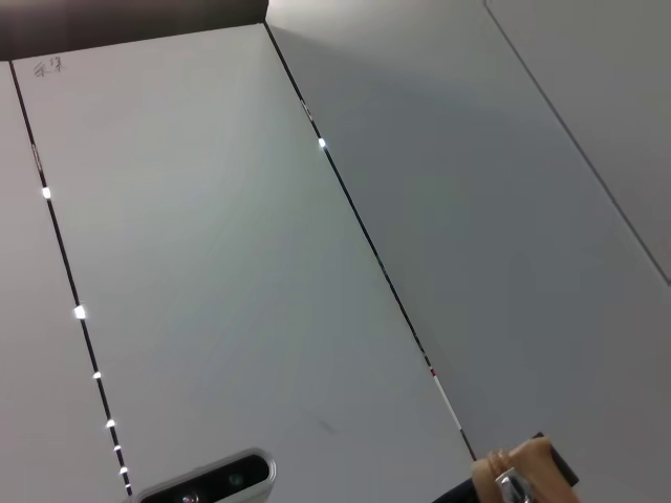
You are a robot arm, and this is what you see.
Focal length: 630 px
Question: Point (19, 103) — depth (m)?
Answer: roughly 0.926 m

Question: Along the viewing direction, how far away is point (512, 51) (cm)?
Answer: roughly 60.8 cm

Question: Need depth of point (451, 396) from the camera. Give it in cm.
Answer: roughly 85.3 cm

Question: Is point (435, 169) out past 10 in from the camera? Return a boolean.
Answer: true

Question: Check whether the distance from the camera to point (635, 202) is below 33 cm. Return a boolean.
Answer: false

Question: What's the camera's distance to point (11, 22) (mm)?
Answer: roughly 2598 mm

